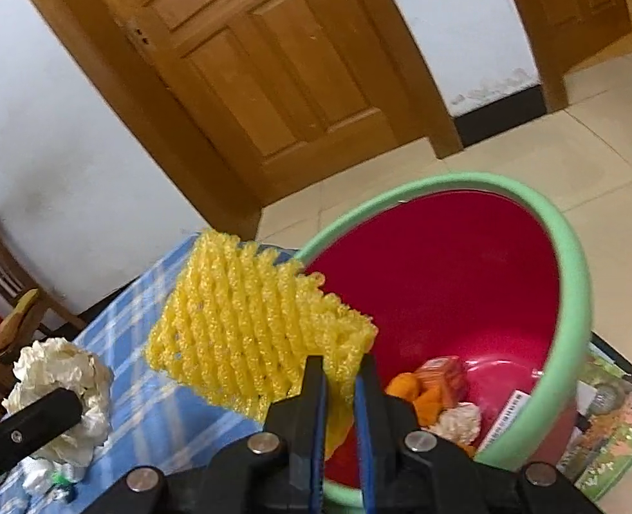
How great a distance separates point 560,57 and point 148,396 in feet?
5.75

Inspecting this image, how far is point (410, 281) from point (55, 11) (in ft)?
4.73

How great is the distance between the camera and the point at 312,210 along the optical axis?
1.53 metres

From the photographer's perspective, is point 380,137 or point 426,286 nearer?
point 426,286

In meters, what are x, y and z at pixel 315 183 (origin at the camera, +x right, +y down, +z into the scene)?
(-0.003, -0.314, 1.668)

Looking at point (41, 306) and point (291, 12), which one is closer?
point (291, 12)

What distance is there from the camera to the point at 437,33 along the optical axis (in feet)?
3.38

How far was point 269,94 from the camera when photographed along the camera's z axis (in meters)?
1.42

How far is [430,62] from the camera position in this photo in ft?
3.61

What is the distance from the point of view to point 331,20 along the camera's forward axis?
121.1 cm

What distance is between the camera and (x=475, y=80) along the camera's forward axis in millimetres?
1127

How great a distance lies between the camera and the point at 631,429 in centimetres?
28.3

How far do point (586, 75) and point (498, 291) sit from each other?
147.6 cm

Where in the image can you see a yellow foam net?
(258, 331)

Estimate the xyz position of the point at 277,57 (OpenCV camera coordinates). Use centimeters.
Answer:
(-15.0, -73.6, 132.2)

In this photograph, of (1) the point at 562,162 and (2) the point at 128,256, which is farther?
(2) the point at 128,256

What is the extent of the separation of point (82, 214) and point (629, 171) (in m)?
1.99

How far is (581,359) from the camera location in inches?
5.89
